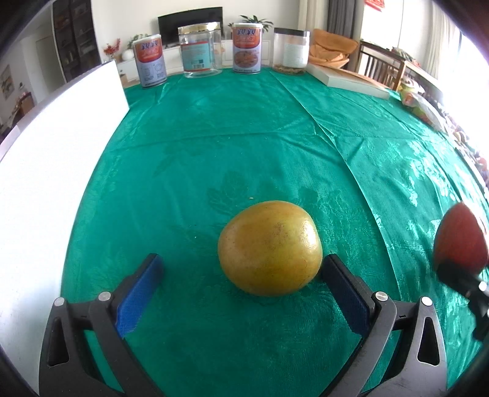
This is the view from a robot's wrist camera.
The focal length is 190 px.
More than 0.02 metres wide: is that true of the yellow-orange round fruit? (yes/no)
Yes.
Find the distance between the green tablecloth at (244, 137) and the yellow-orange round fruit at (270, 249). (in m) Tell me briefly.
0.139 metres or so.
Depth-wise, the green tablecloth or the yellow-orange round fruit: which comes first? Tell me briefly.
The yellow-orange round fruit.
